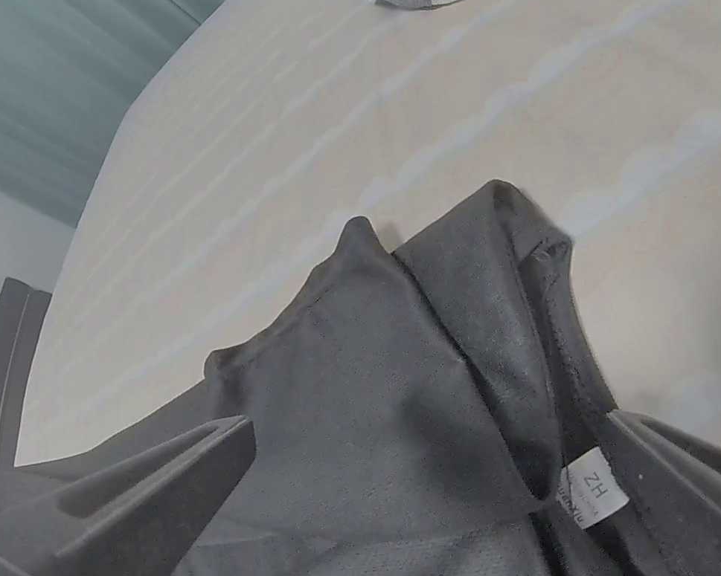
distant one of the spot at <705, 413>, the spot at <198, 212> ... The spot at <198, 212>
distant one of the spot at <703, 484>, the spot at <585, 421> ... The spot at <585, 421>
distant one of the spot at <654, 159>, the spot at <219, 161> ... The spot at <219, 161>
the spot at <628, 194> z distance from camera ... 117 mm
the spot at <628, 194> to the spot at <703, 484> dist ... 105 mm
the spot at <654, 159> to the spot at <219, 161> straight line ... 368 mm
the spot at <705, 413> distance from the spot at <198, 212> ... 388 mm
